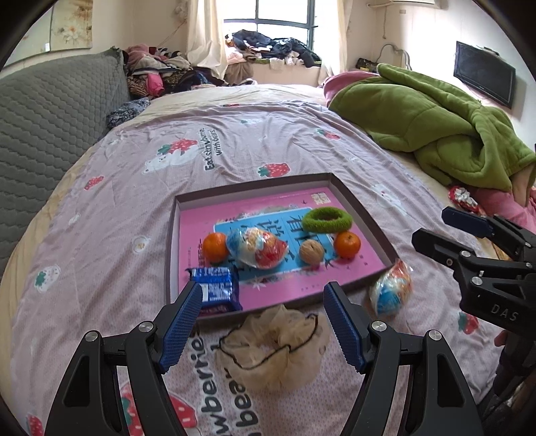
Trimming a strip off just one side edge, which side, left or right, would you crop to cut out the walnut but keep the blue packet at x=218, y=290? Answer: right
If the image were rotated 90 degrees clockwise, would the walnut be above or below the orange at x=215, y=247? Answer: below
